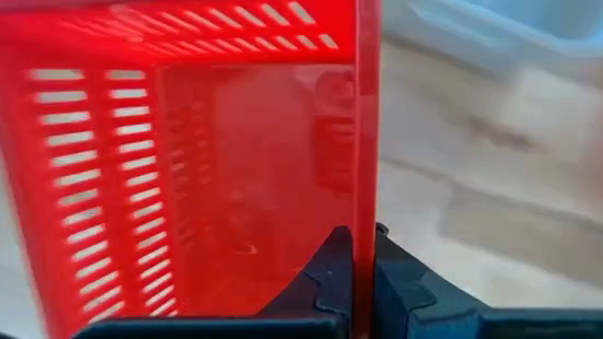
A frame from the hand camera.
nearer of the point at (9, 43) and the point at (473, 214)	point at (9, 43)
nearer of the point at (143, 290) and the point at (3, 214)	point at (143, 290)
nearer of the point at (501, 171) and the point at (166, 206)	point at (166, 206)
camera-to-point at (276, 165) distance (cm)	17.2
